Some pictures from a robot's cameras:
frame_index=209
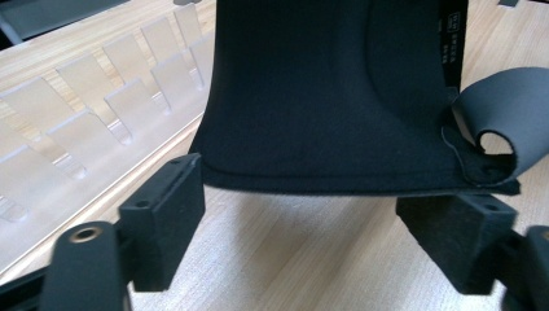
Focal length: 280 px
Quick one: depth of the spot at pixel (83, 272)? 1.9 inches
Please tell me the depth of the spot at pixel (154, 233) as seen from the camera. 2.5 inches
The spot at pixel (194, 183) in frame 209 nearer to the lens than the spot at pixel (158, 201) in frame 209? no
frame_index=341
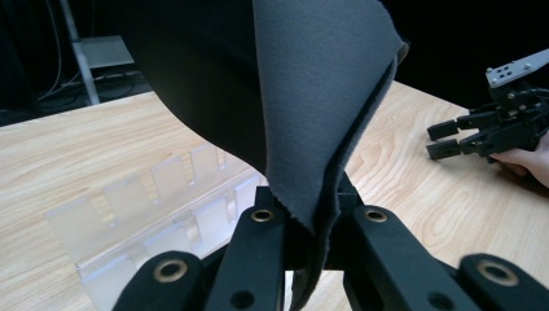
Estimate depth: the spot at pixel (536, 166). 14.5 inches
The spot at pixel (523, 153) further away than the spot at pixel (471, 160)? no
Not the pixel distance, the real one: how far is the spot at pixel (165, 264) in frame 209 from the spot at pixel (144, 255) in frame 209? 0.2 inches
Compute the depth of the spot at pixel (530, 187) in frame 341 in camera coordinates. 16.5 inches
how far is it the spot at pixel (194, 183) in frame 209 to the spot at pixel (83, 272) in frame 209 1.6 inches
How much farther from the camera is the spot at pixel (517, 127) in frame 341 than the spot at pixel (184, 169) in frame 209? 11.0 inches
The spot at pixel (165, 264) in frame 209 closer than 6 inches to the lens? yes
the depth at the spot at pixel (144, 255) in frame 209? 2.6 inches
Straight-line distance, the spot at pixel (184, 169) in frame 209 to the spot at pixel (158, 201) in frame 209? 0.7 inches
